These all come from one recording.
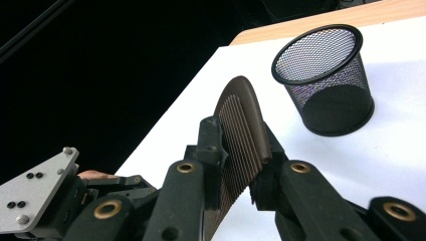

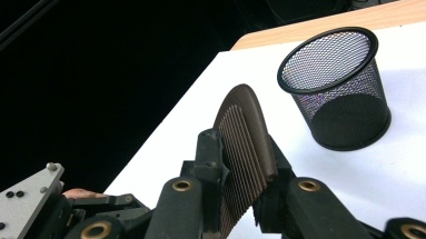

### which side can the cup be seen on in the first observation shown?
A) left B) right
B

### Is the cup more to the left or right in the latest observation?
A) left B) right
B

